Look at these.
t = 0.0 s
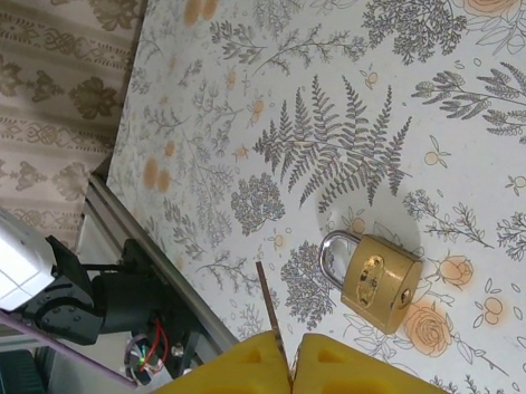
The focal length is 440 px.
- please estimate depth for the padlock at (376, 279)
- 25.3 cm
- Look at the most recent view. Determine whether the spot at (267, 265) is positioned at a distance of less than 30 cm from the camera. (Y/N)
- N
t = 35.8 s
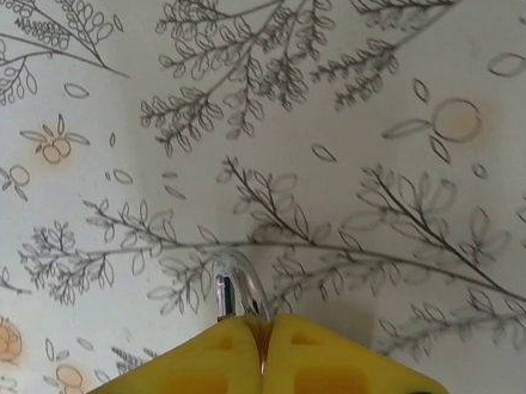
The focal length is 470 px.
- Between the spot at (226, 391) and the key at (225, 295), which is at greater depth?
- the key at (225, 295)
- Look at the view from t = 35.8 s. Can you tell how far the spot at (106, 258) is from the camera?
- 12.6 cm
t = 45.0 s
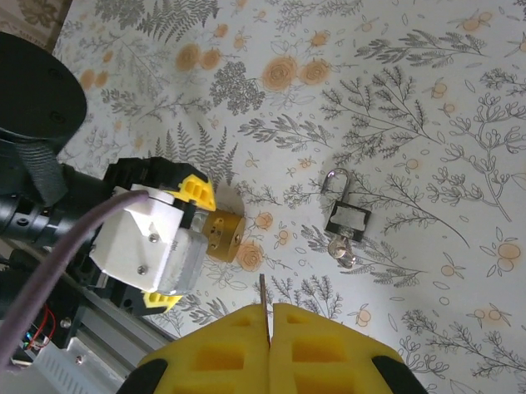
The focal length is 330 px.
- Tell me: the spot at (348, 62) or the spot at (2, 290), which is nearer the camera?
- the spot at (348, 62)
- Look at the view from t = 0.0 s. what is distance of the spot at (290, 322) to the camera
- 33.4 cm
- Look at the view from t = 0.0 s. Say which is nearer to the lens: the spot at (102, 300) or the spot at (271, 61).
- the spot at (271, 61)
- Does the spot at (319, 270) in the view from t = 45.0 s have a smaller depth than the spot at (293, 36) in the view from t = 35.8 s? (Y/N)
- N
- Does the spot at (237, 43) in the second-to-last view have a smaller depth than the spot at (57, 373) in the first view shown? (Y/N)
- Y
